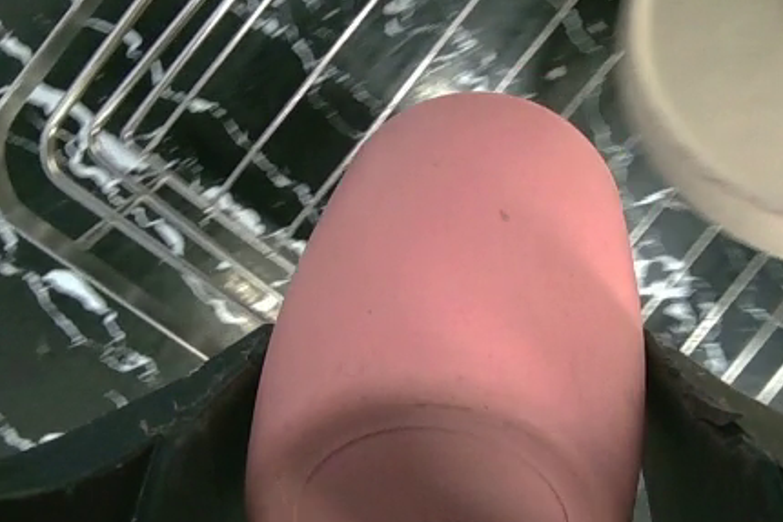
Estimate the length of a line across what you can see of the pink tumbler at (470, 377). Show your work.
Actual span: about 5.7 cm
Edge pixels: (270, 347), (641, 404)
Apparent span = sqrt((641 - 270)^2 + (404 - 347)^2) = 375 px
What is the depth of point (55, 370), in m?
0.300
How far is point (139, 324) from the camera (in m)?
0.304
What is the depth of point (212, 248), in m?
0.304
